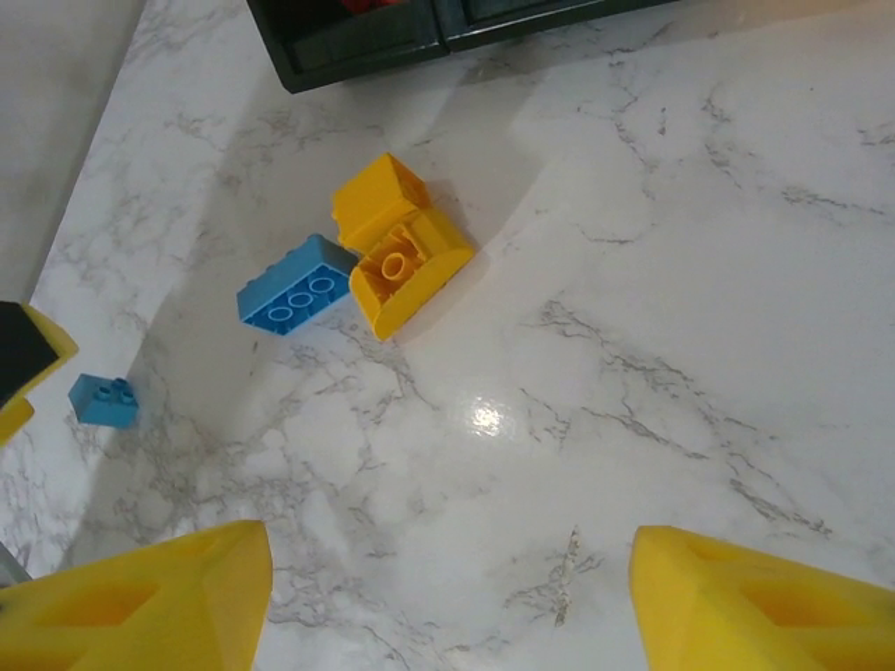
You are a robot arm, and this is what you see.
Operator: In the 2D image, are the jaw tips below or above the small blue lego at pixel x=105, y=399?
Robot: The jaw tips appear below the small blue lego at pixel x=105, y=399 in the 2D image.
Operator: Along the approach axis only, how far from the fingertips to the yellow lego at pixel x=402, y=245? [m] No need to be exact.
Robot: It's 0.19 metres.
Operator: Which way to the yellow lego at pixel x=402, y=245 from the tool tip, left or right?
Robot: Left for the yellow lego at pixel x=402, y=245.
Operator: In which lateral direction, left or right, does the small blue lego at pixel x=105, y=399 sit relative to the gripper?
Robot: Going by the photo, left.
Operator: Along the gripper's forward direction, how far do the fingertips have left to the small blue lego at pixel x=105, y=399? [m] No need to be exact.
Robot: Looks like 0.25 metres.
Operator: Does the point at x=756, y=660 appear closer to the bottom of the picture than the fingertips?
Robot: Yes.
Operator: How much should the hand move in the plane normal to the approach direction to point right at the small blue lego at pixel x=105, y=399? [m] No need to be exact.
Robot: It's 0.23 metres left and 0.12 metres down.
